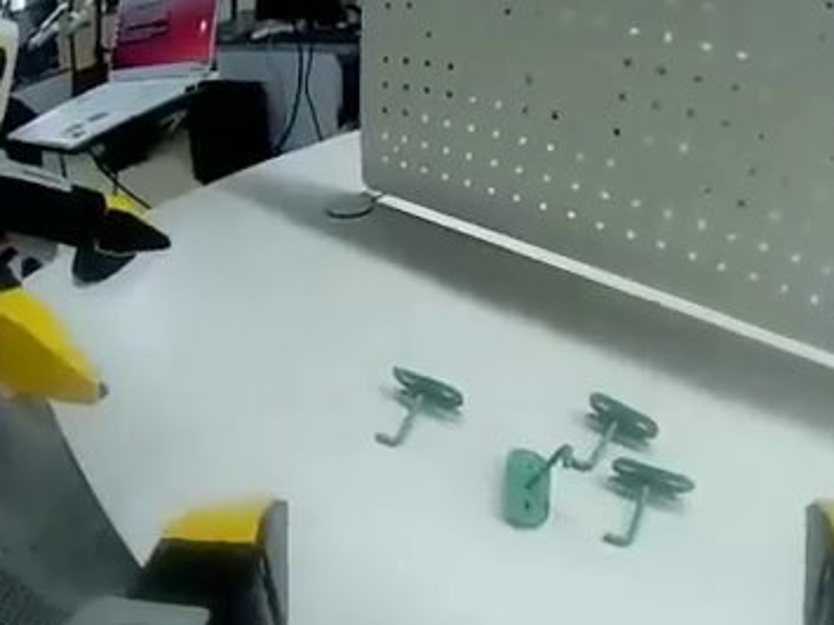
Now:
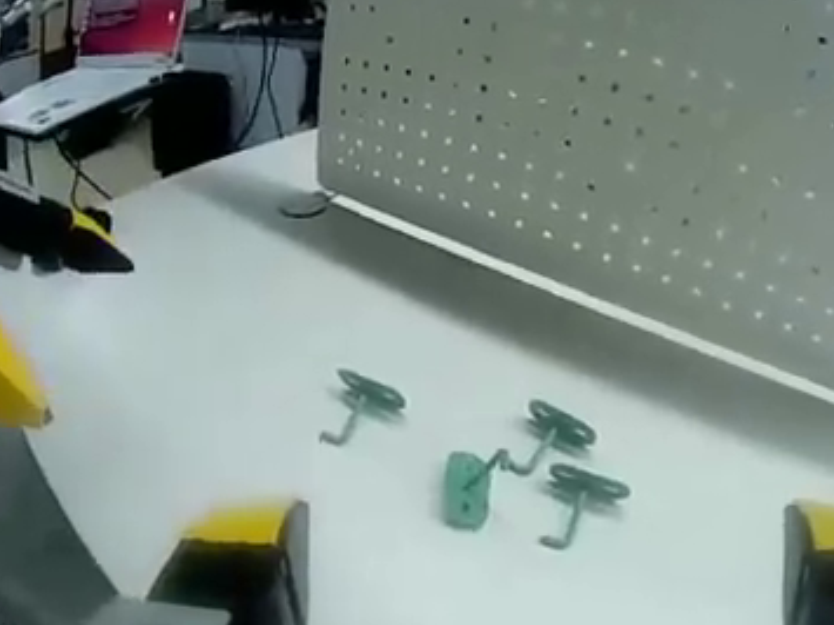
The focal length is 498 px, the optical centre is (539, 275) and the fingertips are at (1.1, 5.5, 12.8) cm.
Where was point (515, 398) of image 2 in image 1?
[577, 392]
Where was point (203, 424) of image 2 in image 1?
[253, 426]
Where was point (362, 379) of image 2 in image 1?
[418, 377]
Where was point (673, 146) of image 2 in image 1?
[724, 127]
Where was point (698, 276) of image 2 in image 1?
[755, 260]
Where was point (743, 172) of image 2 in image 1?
[796, 153]
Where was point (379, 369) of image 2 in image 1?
[434, 367]
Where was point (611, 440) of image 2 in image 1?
[674, 433]
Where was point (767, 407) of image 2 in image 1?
[827, 395]
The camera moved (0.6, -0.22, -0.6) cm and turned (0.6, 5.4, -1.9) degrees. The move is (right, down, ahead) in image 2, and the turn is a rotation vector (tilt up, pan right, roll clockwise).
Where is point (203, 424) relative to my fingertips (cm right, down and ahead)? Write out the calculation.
In image 1: (253, 426)
Lens distortion: too large to triangulate
Depth by eye ≈ 23.0 cm
Right of the camera ≈ -19.5 cm
Down from the camera ≈ 8.6 cm
Offset = (right, down, depth) - fingertips = (-19.5, 8.6, 23.0) - (1.1, 5.5, 12.8) = (-20.6, 3.1, 10.2) cm
Would closing now pinch that exact spot? no
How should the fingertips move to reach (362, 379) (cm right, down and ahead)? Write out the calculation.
In image 1: (418, 377)
Lens distortion: small
With the camera's turn undone = (418, 377) rotated by (-0.6, -5.4, 1.9) degrees = (363, 380)
Shift in x = 363 - 362 = 1 px, too small to triangulate
Depth by eye ≈ 27.5 cm
Right of the camera ≈ -10.4 cm
Down from the camera ≈ 6.1 cm
Offset = (right, down, depth) - fingertips = (-10.4, 6.1, 27.5) - (1.1, 5.5, 12.8) = (-11.5, 0.6, 14.7) cm
Would closing now pinch that exact spot? no
